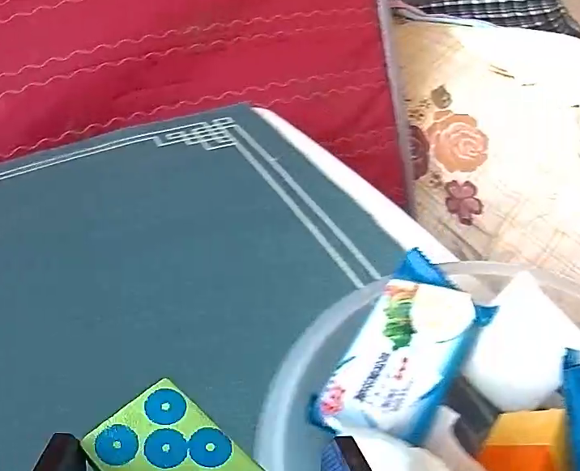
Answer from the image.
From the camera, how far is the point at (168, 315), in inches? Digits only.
11.1
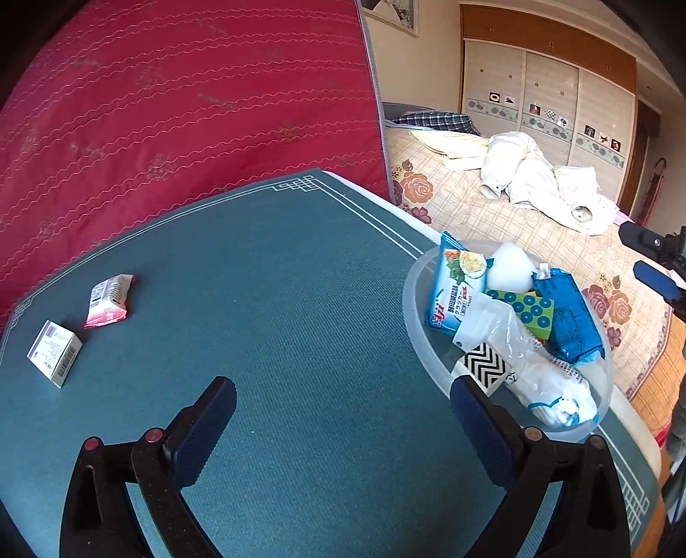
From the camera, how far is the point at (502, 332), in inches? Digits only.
6.2
